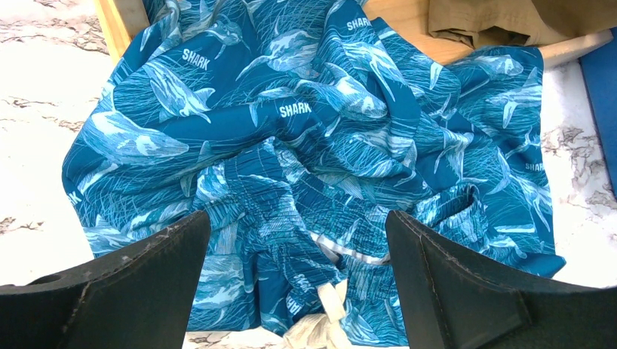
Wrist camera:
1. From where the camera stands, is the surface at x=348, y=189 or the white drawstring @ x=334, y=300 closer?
The white drawstring @ x=334, y=300, it seems.
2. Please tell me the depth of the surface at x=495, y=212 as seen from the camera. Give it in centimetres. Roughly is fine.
I'd estimate 35 centimetres.
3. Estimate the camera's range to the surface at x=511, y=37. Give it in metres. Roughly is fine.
Around 0.38 metres.
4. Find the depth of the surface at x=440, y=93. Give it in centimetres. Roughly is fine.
Roughly 32 centimetres.
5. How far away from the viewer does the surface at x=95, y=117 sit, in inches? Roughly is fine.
Roughly 9 inches from the viewpoint.
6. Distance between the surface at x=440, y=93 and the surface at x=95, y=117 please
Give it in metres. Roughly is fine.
It's about 0.29 metres.
